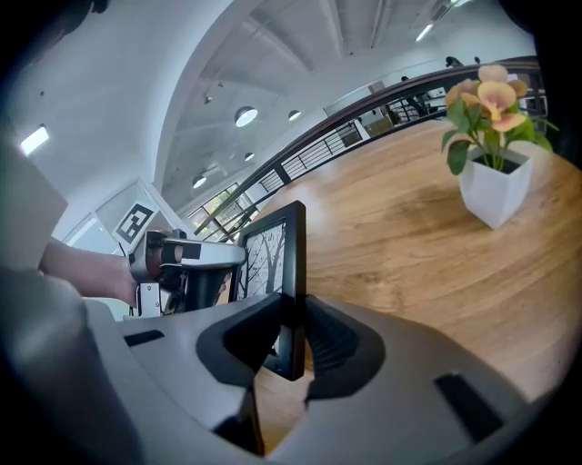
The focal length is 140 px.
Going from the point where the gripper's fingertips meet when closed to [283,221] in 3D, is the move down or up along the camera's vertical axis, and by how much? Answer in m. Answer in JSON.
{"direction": "up", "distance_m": 0.060}

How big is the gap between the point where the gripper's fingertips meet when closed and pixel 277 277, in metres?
0.018

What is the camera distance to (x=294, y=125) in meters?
4.892

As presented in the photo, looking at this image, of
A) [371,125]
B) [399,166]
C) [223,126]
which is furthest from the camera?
[371,125]

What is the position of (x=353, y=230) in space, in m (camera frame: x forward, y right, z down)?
(0.205, 0.094, 0.003)

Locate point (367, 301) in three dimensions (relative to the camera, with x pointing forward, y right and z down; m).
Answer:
(0.115, 0.072, 0.071)

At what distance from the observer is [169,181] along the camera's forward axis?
10.576 ft

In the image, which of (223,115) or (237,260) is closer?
(237,260)

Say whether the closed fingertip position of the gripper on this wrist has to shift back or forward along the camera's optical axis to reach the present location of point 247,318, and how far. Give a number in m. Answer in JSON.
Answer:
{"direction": "back", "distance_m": 0.037}

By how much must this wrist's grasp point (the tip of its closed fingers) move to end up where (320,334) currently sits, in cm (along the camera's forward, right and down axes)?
(-2.5, 2.6, 2.2)

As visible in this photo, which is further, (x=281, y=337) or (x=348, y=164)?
(x=348, y=164)

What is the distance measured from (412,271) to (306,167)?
244.85 inches

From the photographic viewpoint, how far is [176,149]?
8.731 feet

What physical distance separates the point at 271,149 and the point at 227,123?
239.7cm

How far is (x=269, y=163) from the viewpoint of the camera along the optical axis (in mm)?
971

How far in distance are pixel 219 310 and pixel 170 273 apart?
138 mm

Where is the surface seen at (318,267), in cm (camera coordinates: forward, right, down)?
(18.9, 3.6, 5.5)

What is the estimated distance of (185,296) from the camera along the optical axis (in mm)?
154

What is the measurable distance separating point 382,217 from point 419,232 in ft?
0.204

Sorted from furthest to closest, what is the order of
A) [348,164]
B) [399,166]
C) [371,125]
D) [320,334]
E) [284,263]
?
[371,125] > [348,164] > [399,166] > [284,263] > [320,334]

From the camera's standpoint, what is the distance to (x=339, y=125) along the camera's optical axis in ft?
2.229

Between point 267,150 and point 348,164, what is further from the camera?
point 267,150

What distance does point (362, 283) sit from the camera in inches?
5.21

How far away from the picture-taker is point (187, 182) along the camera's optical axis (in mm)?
3824

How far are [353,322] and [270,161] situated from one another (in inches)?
42.26

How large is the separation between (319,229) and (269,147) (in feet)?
20.921

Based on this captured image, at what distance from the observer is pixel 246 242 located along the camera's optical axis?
15.9 cm
